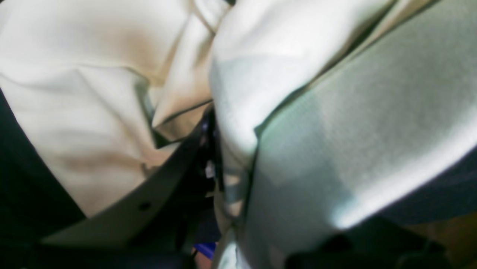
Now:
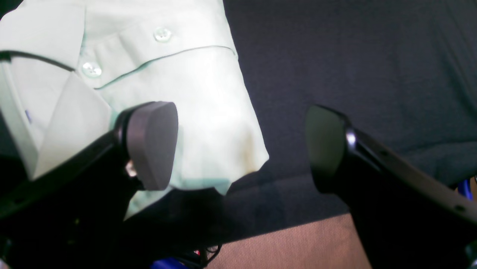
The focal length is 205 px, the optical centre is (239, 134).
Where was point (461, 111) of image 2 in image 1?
out of view
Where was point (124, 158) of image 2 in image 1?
on the gripper
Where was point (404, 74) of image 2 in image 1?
out of view
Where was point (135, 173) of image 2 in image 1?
on the gripper
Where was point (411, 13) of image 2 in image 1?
out of view
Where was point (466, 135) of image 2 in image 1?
out of view
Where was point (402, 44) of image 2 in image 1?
out of view
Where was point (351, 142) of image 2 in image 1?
moved
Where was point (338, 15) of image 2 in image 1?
out of view
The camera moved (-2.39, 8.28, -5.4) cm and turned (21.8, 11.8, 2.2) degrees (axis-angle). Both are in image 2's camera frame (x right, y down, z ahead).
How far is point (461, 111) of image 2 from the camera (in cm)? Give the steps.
Match in image 1: out of view, so can't triangulate
Estimated depth ~ 26.5 cm
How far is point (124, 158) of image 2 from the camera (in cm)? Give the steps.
Match in image 1: it moves with the camera, so can't triangulate
Estimated depth ~ 7.0 cm
